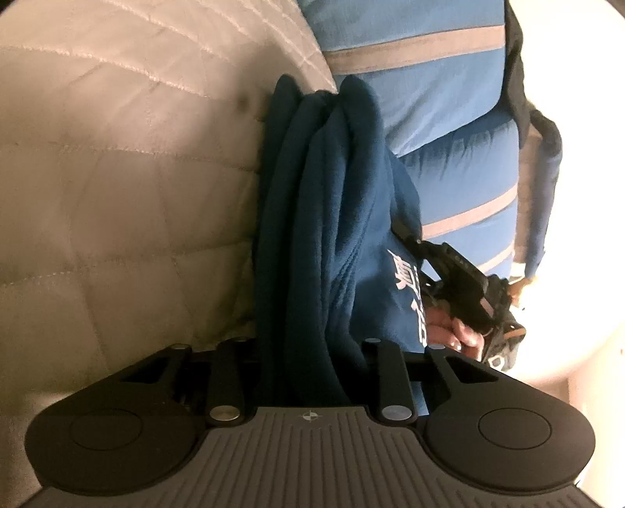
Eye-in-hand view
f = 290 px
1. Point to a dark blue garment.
(x=313, y=219)
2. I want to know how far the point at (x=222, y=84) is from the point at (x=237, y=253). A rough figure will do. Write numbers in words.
Four inches.
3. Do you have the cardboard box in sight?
No.
